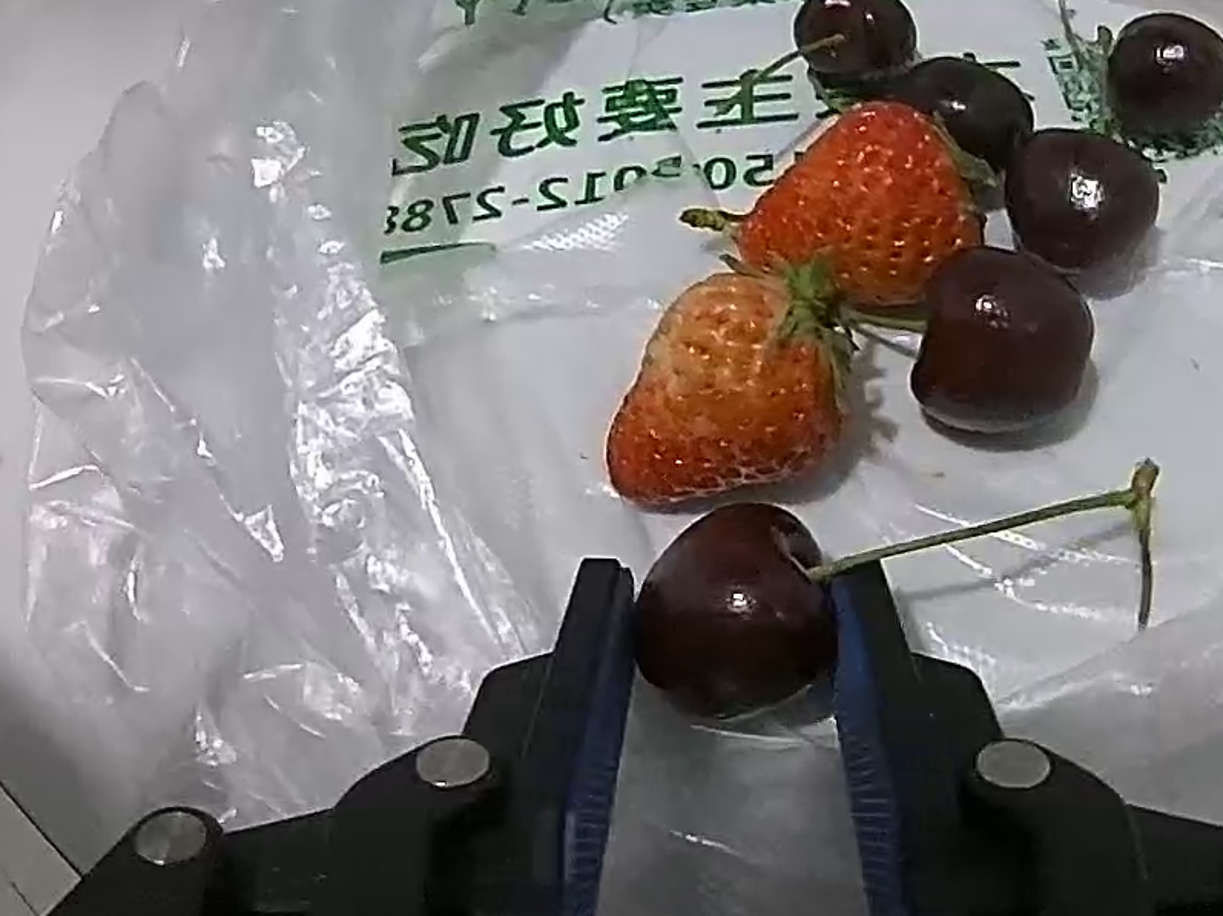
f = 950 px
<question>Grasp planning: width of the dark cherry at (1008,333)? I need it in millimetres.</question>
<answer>25 millimetres</answer>
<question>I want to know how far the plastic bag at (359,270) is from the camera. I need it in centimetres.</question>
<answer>14 centimetres</answer>
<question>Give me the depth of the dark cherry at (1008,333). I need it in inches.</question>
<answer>5 inches</answer>
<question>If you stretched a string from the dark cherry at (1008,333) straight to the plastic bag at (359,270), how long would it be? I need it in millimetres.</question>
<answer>100 millimetres</answer>
